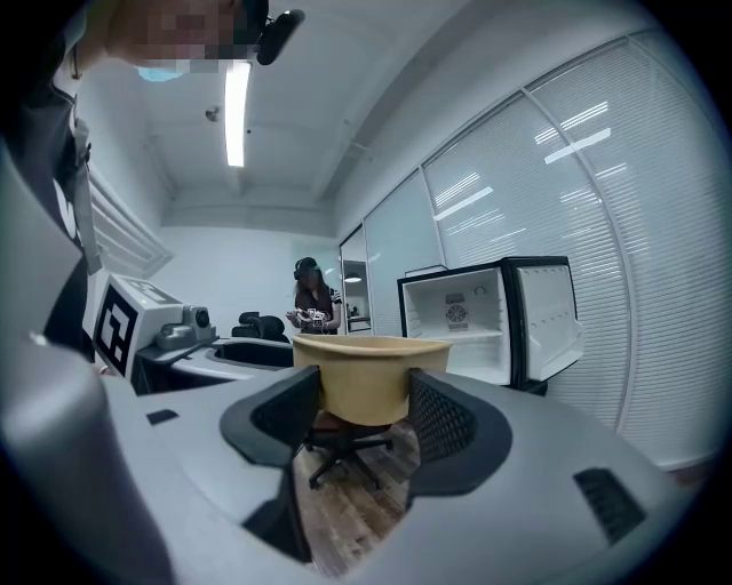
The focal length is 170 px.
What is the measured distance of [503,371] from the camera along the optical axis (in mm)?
496

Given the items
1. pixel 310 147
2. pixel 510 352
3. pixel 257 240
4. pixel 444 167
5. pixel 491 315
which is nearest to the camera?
pixel 510 352

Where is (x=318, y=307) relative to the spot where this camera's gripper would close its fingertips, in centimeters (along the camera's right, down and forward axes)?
(-36.5, 11.0, 117.4)

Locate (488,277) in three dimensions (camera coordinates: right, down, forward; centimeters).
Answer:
(48.0, -3.8, 59.9)

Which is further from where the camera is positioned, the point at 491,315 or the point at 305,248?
the point at 305,248

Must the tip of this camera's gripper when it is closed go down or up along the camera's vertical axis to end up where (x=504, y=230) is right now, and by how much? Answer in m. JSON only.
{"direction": "up", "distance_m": 0.407}

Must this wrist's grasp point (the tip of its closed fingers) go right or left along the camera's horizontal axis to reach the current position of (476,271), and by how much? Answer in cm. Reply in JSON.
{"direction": "right", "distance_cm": 40.1}

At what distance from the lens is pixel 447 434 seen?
2.11 inches

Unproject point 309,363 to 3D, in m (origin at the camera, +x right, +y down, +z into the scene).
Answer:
(-0.036, 0.048, 0.098)

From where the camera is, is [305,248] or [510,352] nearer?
[510,352]

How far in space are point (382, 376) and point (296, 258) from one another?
2932mm

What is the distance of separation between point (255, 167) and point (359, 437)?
3.492 m

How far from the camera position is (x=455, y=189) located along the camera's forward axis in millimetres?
1157

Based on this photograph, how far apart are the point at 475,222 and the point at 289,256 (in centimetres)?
259.5

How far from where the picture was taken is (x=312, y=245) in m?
2.906

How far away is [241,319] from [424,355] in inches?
105.05

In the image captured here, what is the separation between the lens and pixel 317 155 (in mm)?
2228

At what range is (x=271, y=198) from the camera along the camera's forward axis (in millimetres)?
2647

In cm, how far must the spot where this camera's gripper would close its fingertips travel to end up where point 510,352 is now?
63.8

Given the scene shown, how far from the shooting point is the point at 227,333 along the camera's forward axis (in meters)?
1.999

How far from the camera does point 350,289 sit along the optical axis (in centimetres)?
289.8

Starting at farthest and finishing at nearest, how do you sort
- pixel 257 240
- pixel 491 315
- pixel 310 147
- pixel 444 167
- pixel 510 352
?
pixel 257 240, pixel 310 147, pixel 444 167, pixel 491 315, pixel 510 352

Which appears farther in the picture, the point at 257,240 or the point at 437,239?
the point at 257,240

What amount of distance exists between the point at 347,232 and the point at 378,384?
9.394 feet

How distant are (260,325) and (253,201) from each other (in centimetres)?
272.8

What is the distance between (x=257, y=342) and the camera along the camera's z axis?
16.1 cm

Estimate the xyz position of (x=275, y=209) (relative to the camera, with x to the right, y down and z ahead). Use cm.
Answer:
(-160.8, -134.5, 265.6)
